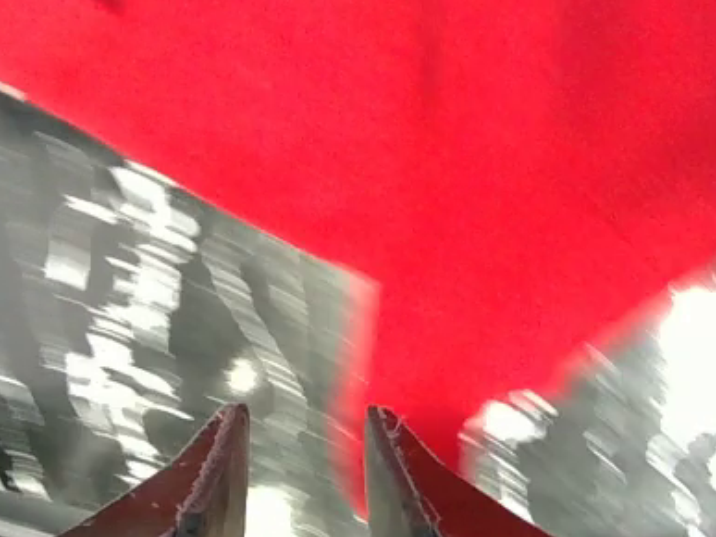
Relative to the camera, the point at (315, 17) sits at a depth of 20.6 cm.
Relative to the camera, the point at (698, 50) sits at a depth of 17.6 cm.
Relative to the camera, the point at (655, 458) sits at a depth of 21.2 cm.
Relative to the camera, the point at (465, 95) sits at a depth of 19.9 cm.
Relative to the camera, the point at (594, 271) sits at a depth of 20.2 cm.
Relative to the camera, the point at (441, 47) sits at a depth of 19.7 cm.
